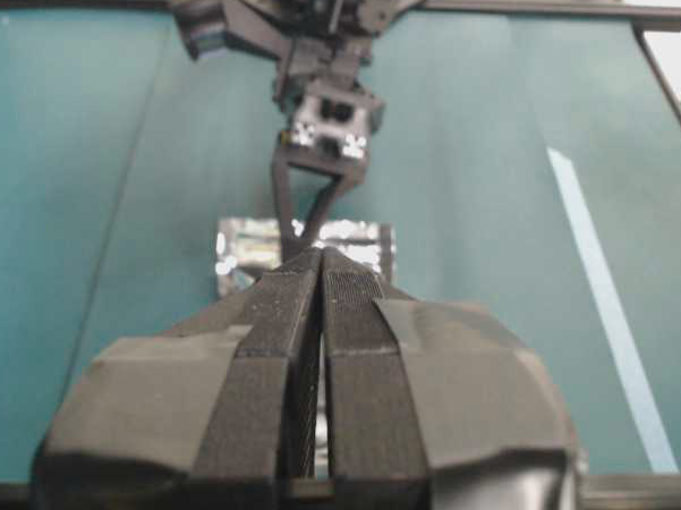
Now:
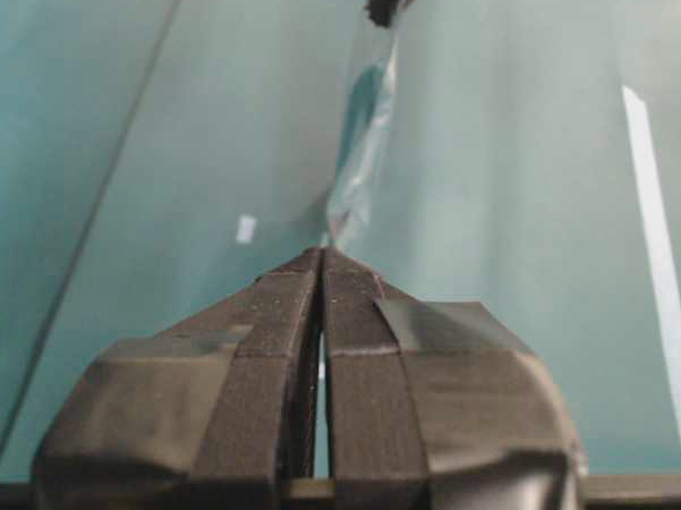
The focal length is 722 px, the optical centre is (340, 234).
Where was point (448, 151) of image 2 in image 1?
[397, 235]
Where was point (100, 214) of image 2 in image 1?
[86, 348]
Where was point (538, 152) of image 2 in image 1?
[481, 221]
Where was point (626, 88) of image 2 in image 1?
[551, 150]
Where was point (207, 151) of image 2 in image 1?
[177, 273]
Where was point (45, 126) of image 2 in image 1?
[27, 276]
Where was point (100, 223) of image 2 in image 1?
[87, 356]
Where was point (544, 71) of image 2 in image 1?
[475, 148]
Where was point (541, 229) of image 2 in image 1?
[494, 291]
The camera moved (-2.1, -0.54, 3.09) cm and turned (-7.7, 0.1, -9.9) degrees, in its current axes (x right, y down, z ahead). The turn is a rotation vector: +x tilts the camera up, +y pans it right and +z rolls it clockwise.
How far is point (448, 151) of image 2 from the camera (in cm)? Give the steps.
In image 1: (397, 235)
Lens distortion: small
Corrected for the turn = (397, 235) rotated by (7.7, -0.1, 9.9) degrees = (404, 148)
Disparity in x = 404 - 448 = -44 px
Pixels from centre = 404 - 340 = 64 px
Depth = (focal length * move right - pixels from centre * move ahead) / disparity = (722 * (-2.1) - 64 * 3.09) / (-44) = (-1516.2 - 197.76) / (-44) = -1713.96 / (-44) = 39.0 cm
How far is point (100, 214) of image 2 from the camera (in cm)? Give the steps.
In image 1: (86, 348)
Lens distortion: small
Corrected for the turn = (86, 348) rotated by (7.7, -0.1, 9.9) degrees = (79, 206)
Disparity in x = 79 - 100 = -21 px
Pixels from centre = 79 - 340 = -261 px
Depth = (focal length * move right - pixels from centre * move ahead) / disparity = (722 * (-2.1) - (-261) * 3.09) / (-21) = (-1516.2 - (-806.49)) / (-21) = -709.71 / (-21) = 33.8 cm
